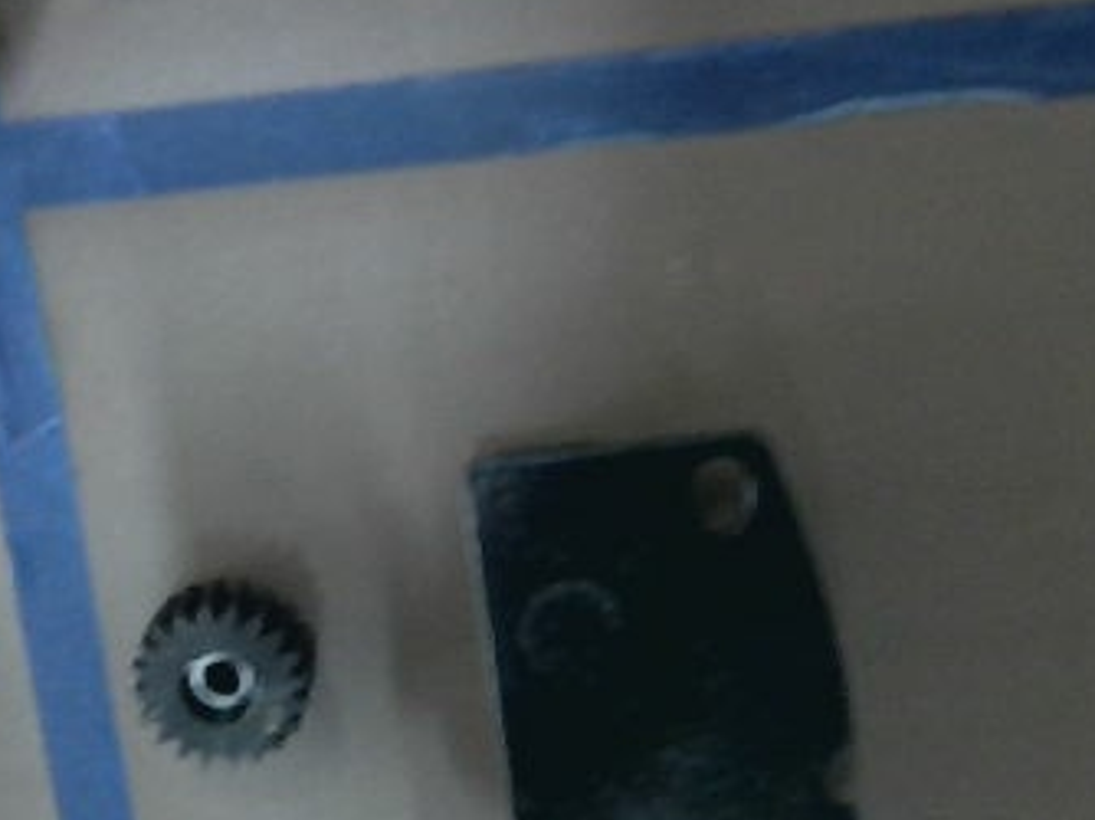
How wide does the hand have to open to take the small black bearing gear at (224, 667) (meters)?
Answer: 0.021 m.
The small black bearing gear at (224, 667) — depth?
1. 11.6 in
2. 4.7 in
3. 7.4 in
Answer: 3
